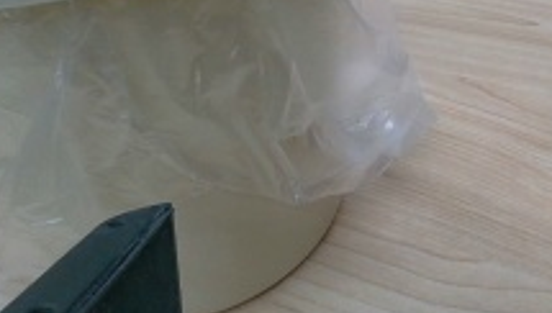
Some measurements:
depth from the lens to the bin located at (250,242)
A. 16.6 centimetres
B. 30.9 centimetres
A. 16.6 centimetres
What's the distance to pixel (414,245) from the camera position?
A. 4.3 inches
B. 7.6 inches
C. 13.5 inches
B. 7.6 inches
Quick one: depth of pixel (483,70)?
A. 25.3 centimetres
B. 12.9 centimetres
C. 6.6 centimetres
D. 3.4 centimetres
A. 25.3 centimetres
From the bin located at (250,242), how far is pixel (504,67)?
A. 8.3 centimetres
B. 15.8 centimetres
B. 15.8 centimetres
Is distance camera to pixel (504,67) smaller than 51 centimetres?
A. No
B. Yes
B. Yes
